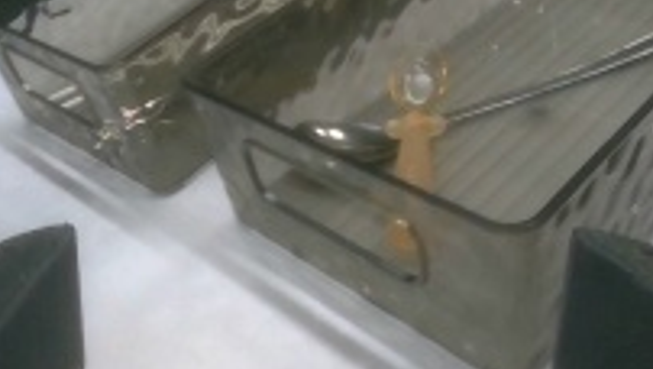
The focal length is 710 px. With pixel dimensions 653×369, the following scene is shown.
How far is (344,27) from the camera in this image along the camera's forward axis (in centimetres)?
33.0

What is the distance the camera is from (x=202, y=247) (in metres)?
0.312

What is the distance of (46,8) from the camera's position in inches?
16.36

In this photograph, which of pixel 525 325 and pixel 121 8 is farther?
pixel 121 8

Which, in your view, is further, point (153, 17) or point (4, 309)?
point (153, 17)

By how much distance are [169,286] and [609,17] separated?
263mm

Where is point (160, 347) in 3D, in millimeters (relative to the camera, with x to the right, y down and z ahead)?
(-66, 65, 272)

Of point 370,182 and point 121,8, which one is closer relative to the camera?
point 370,182

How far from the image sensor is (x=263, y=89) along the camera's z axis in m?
0.306

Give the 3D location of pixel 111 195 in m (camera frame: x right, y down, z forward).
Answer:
(-0.110, 0.006, 0.352)

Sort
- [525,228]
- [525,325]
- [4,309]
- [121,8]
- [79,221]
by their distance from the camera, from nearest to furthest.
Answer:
[4,309], [525,228], [525,325], [79,221], [121,8]

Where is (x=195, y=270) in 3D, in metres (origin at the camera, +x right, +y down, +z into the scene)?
(-0.057, 0.037, 0.301)

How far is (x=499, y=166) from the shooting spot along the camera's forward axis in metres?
0.313

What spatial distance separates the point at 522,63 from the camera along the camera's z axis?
0.368 metres

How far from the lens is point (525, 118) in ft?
1.097

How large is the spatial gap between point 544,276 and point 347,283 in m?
0.089

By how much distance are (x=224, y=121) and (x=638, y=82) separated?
19.7 cm

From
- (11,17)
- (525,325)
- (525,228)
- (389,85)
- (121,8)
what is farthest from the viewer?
(121,8)

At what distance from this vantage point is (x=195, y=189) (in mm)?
342

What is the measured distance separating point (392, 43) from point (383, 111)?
0.035 metres

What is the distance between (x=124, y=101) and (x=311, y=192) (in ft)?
0.304

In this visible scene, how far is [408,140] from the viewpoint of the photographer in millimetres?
318

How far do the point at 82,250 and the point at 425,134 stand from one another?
0.168 m
